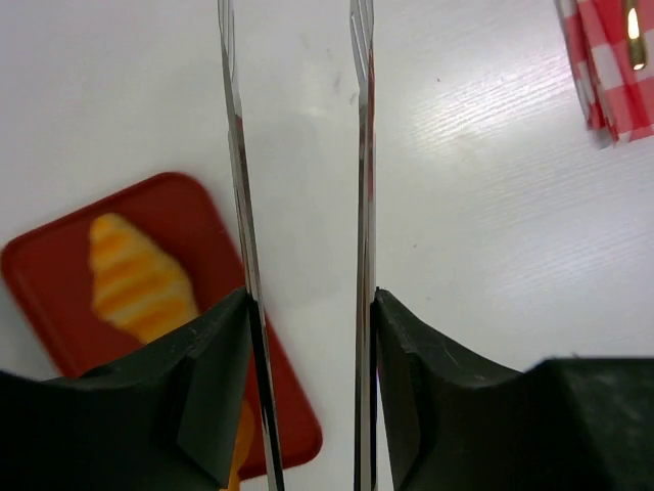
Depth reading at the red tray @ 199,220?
340 millimetres.
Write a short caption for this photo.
Gripper above a tabletop setting
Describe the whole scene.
A gripper with two thin, shiny fingers and black mounts hangs over a pale grey or white surface. On the left is a red tray holding a striped yellow-and-orange item, with another orange item near the bottom edge. A red-and-white checked cloth with a shiny gold-coloured object on it is partly visible in the upper right.
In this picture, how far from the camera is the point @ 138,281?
333 millimetres.
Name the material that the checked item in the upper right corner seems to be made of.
Fabric
